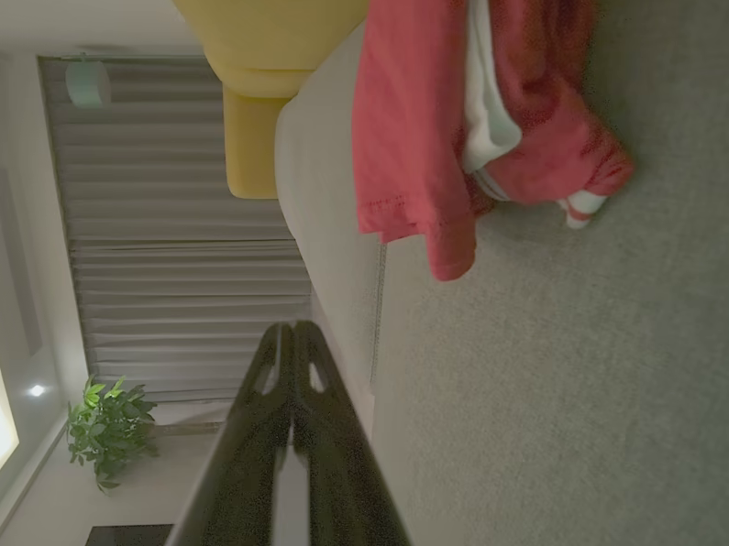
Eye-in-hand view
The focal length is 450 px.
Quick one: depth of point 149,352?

Around 386 centimetres.

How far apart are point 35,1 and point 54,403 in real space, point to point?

Around 314 centimetres.

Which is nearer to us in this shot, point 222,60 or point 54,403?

Point 222,60.

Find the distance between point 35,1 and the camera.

Around 169 centimetres.

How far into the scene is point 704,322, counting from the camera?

Around 13 centimetres.

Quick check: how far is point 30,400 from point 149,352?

Around 103 centimetres.

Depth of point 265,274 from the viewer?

Around 391 centimetres.

